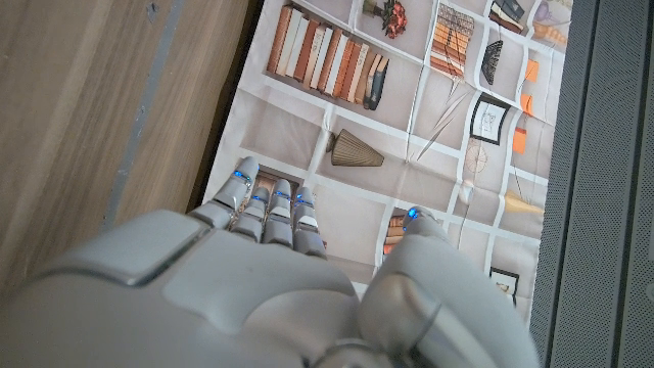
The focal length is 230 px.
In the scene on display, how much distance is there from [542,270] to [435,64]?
1.21 metres

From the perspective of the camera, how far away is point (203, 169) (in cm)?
44.0

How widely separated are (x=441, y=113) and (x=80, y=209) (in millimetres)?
643

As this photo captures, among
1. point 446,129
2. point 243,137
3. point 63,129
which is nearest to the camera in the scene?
point 63,129

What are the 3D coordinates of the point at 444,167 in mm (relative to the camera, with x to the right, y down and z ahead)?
(295, -50, 551)

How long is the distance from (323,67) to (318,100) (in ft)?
0.22

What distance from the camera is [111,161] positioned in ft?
0.69

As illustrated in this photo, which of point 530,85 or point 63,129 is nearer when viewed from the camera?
point 63,129

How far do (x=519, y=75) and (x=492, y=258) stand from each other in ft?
1.52

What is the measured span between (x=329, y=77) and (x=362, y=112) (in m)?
0.10

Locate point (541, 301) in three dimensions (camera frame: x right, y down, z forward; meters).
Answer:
(1.075, 0.507, 1.115)

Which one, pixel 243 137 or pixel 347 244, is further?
pixel 347 244

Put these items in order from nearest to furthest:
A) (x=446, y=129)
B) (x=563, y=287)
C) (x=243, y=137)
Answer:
(x=243, y=137), (x=446, y=129), (x=563, y=287)

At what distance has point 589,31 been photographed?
121.2cm

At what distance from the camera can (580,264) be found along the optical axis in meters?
1.02

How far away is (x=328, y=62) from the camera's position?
1.618 ft

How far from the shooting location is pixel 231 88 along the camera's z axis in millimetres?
458

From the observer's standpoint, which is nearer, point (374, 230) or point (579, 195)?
point (374, 230)

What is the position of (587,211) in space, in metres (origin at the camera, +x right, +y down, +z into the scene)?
(1.214, 0.092, 1.041)

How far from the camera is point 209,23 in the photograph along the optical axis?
32.5 cm

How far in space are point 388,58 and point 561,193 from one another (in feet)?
4.13

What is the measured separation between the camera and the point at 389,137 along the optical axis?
20.56 inches

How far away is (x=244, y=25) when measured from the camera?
0.47m
